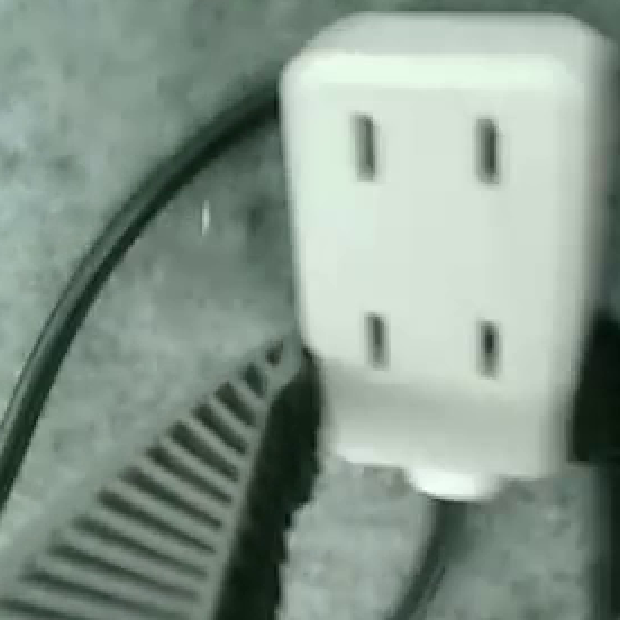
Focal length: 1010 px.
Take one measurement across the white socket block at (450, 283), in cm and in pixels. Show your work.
True size ≈ 5.3 cm
Edge pixels: (450, 16), (450, 495)
Size in the image = 495 - 16 = 479 px
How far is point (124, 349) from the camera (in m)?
0.129
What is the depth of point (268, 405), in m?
0.104
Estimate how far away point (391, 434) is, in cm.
11.4
